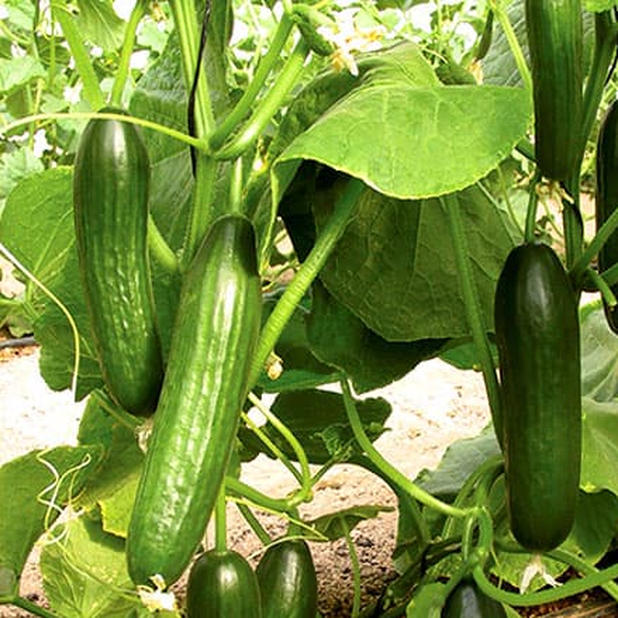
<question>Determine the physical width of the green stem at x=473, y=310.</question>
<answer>0.8 centimeters.</answer>
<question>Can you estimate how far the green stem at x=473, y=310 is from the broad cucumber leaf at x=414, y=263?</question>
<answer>8.4 centimeters.</answer>
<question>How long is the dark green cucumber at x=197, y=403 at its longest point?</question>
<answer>16.5 centimeters.</answer>
